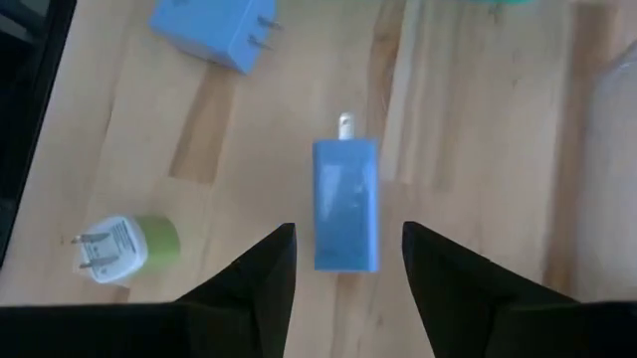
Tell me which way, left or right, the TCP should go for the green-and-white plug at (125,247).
Measured against the claw, the green-and-white plug at (125,247) lies left.
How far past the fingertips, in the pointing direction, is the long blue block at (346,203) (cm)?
The remaining forward travel before the fingers are even with the long blue block at (346,203) is 2.5 centimetres.
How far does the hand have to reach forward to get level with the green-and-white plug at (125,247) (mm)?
The approach depth from the fingertips to the green-and-white plug at (125,247) is about 40 millimetres.
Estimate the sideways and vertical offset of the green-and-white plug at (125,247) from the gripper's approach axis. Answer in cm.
Aligning the claw with the green-and-white plug at (125,247) in the gripper's frame takes 10.9 centimetres to the left and 3.1 centimetres down.
